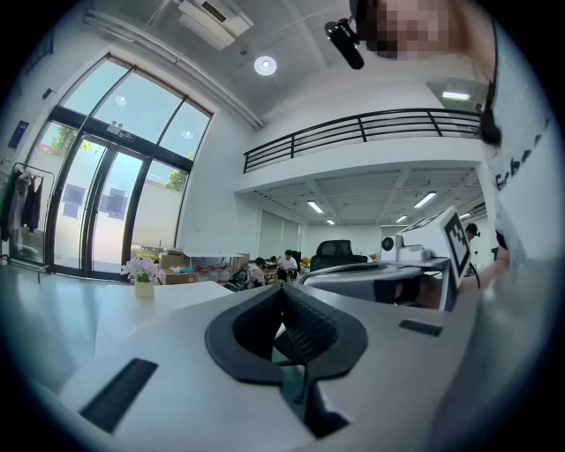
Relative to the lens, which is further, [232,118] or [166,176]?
[232,118]

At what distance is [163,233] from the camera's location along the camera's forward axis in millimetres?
2185

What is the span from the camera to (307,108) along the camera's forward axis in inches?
111.71

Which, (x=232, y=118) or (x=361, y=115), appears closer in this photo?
(x=361, y=115)

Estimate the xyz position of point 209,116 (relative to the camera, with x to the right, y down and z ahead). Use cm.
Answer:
(-196.5, -292.5, 287.2)

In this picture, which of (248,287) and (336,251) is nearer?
(336,251)

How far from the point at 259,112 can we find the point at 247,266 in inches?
173.06

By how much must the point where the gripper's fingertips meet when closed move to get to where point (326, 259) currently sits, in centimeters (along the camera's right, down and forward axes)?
(40.5, 29.2, 103.0)

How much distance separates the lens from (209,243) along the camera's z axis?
9.040 ft

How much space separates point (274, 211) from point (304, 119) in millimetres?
3027

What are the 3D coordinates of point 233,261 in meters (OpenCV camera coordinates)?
(-1.066, 0.911, 2.870)

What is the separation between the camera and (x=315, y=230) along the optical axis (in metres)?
5.694

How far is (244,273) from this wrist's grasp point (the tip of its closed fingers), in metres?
2.098

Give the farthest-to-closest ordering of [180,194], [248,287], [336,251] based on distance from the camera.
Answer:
[180,194], [248,287], [336,251]

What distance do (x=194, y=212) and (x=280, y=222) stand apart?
10.636 feet

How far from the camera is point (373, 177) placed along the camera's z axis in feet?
8.022

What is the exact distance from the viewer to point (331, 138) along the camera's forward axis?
7.818 ft

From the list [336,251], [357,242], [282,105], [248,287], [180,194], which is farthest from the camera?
[357,242]

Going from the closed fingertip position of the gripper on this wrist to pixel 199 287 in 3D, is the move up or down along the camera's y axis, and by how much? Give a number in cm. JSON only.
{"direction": "down", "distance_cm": 36.7}

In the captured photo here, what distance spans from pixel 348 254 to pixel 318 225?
483.0 centimetres

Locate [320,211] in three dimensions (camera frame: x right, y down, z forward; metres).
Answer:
(1.330, -0.343, 4.249)

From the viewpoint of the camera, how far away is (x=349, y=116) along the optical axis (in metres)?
2.136

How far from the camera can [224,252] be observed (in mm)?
3055

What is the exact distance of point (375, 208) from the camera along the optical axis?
13.682ft

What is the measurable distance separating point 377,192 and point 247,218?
3.507 m

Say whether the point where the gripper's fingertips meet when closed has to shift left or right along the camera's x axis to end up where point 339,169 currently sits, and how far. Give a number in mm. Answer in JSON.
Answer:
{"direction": "right", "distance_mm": 976}

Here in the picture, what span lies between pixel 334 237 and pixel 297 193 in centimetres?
271.0
